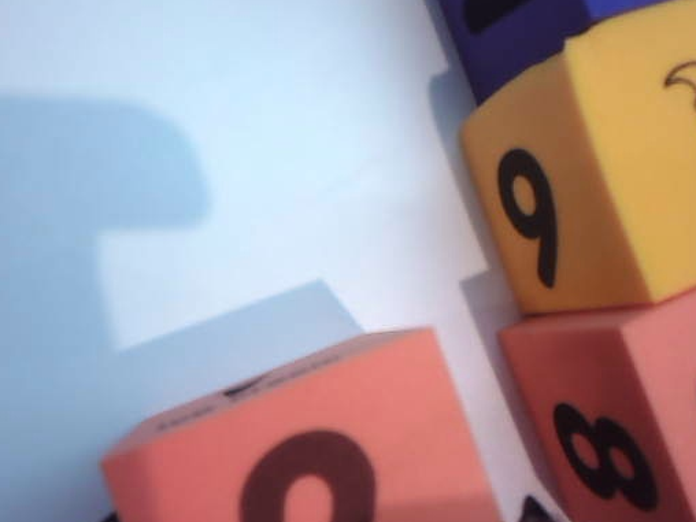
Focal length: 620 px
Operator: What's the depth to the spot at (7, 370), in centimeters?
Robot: approx. 13.0 cm
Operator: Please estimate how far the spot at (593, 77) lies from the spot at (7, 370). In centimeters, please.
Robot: approx. 12.5 cm
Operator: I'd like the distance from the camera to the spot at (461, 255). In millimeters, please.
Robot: approx. 151 mm
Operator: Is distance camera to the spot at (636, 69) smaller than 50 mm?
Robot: no
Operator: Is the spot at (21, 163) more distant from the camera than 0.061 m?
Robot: yes
